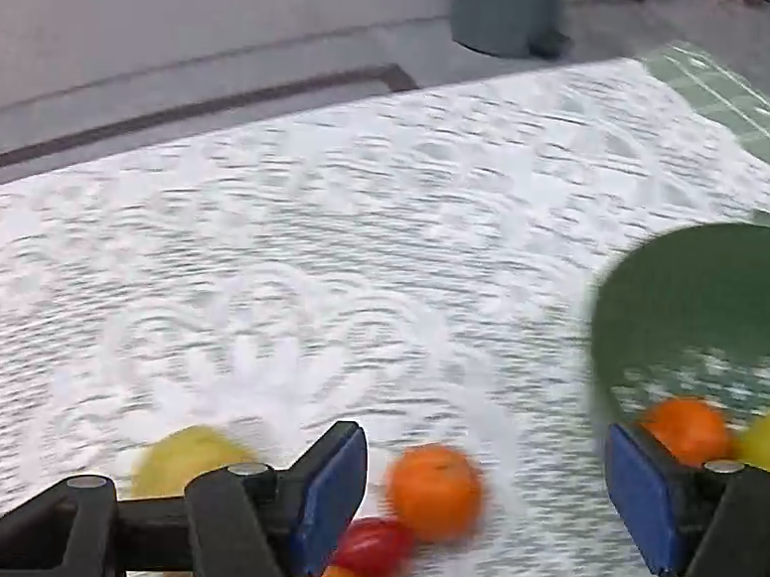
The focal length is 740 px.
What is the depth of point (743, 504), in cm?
9.3
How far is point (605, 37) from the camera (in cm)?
177.9
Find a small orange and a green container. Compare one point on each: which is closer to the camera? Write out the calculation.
Small orange: pixel (433, 487), depth ≈ 29.9 cm
Green container: pixel (737, 316), depth ≈ 39.7 cm
Comparison: 29.9 < 39.7
Closer to the camera: small orange
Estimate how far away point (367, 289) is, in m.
0.436
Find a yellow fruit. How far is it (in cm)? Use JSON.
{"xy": [196, 450], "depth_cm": 27.6}
